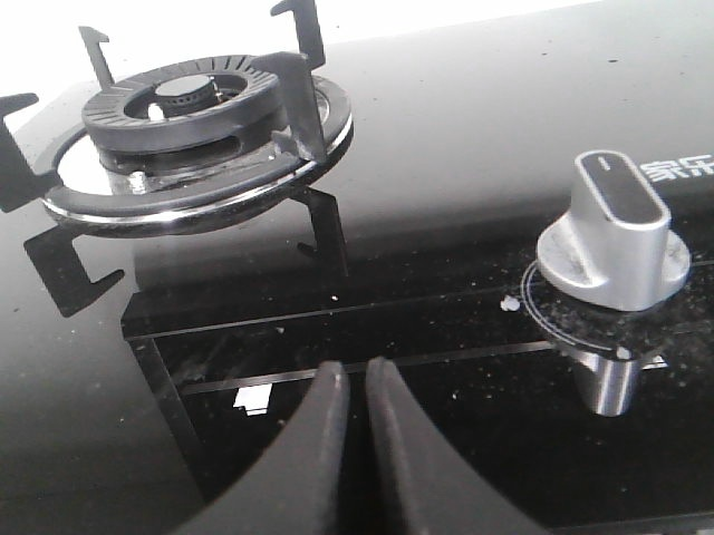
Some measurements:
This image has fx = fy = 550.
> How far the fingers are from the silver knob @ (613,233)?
About 8.4 cm from the silver knob @ (613,233).
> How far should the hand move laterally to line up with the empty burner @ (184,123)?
About 8.5 cm to the left, I think.
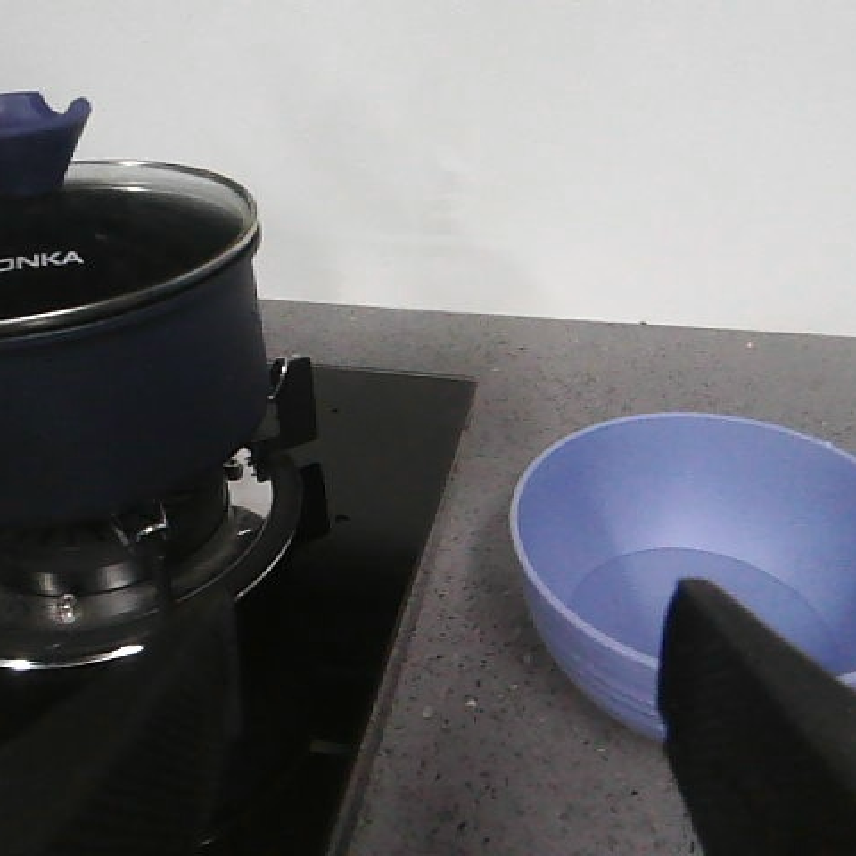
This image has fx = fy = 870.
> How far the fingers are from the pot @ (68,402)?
About 22.6 cm from the pot @ (68,402).
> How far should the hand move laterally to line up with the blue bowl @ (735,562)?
About 12.4 cm to the right, I think.
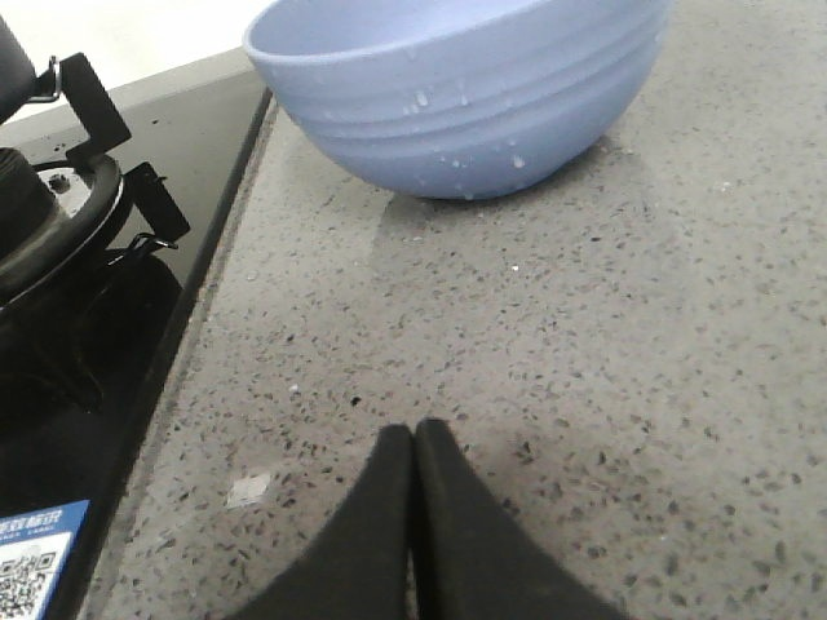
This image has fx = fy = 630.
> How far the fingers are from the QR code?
About 10.8 cm from the QR code.
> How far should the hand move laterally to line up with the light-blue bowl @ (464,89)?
About 1.2 cm to the right, I think.
